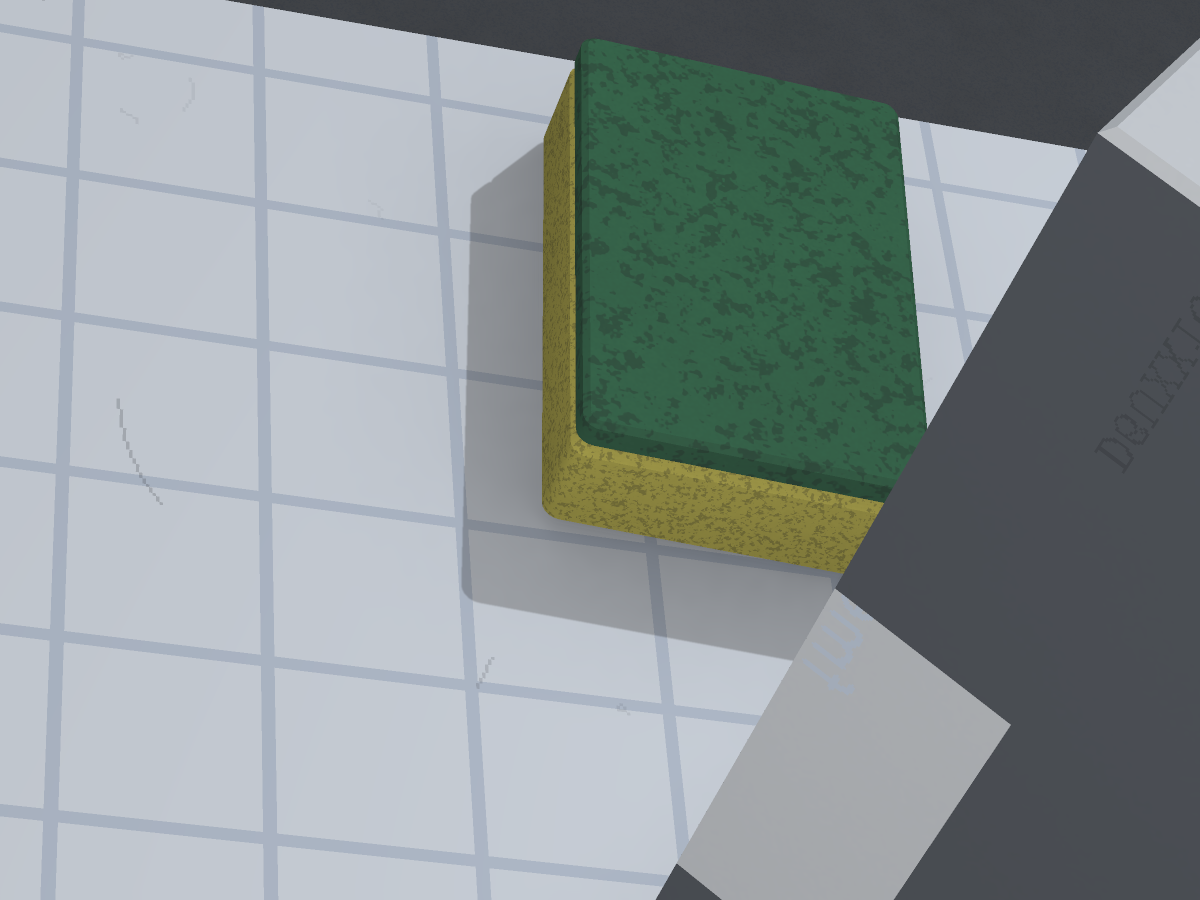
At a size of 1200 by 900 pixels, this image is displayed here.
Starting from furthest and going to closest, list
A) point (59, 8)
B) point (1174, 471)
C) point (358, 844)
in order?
point (59, 8) > point (358, 844) > point (1174, 471)

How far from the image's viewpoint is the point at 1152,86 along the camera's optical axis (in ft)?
0.78

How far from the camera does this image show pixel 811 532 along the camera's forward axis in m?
0.56

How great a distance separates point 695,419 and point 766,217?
0.05 meters

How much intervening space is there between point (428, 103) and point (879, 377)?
105 mm

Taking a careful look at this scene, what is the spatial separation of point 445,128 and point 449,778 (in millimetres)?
142

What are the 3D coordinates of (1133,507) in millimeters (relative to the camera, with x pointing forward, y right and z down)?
(248, 39, 4)

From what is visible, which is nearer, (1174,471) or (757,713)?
(1174,471)

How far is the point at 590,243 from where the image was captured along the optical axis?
569 mm

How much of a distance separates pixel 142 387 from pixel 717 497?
95 mm

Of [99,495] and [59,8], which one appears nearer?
[99,495]

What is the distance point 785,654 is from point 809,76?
1.11m

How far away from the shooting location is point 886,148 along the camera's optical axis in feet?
1.99

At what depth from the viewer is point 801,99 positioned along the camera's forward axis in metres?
0.61

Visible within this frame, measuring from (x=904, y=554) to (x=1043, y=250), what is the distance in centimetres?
3.3

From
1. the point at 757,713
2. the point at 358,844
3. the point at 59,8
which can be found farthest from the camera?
the point at 59,8

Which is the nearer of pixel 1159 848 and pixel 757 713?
pixel 1159 848

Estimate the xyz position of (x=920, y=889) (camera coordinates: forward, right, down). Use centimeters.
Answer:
(28.2, 2.6, 3.6)

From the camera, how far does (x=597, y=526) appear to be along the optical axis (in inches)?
22.15

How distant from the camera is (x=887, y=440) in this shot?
56.1 centimetres

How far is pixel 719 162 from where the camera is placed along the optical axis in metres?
0.59

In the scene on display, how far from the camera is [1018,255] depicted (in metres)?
0.64

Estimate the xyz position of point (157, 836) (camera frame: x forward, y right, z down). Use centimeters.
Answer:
(50.1, -6.5, 5.7)
